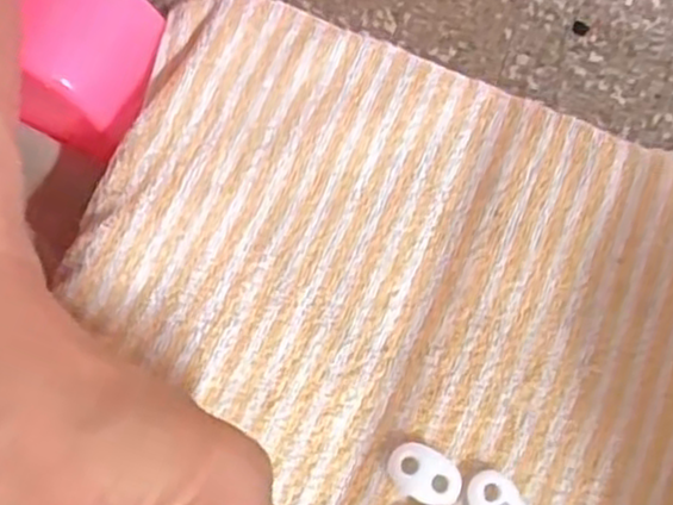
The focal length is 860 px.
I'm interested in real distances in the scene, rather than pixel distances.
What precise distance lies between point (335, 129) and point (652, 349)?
12.5cm

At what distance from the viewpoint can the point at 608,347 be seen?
0.901ft

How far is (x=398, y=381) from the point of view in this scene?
27.0 centimetres

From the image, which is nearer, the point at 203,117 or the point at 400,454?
the point at 400,454

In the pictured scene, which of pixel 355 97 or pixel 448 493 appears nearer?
pixel 448 493

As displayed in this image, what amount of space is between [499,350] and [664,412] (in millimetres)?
53

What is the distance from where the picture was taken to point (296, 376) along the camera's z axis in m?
0.269

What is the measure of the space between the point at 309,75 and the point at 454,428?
0.128 m

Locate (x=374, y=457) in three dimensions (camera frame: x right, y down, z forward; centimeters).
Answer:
(1.2, 6.2, 26.4)

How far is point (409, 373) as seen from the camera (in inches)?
10.68

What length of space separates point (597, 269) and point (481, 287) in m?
0.038

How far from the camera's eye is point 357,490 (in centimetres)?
26.2

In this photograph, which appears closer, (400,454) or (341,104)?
(400,454)

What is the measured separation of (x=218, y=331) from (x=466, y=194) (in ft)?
0.307

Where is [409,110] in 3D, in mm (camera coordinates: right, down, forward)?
(25, -49, 295)

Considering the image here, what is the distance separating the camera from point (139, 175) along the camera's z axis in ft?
0.925

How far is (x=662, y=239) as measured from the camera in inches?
11.14

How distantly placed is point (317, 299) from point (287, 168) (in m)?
0.046

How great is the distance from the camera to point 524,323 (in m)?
0.277

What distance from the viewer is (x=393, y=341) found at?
274mm

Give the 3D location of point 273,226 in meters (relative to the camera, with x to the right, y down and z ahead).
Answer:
(-0.021, -0.008, 0.282)
